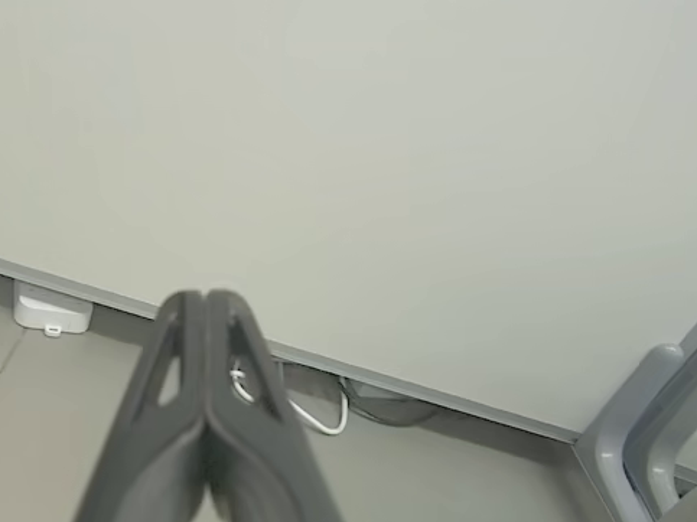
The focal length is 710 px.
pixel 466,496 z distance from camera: 92.4 cm
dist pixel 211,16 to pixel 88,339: 43.1 cm
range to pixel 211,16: 67.1 cm
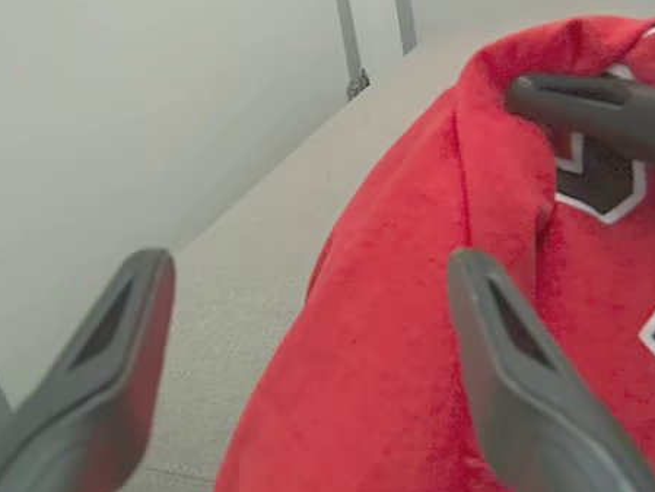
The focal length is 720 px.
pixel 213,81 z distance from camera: 107.9 cm
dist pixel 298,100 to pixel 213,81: 26.6 cm
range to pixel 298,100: 131.6 cm
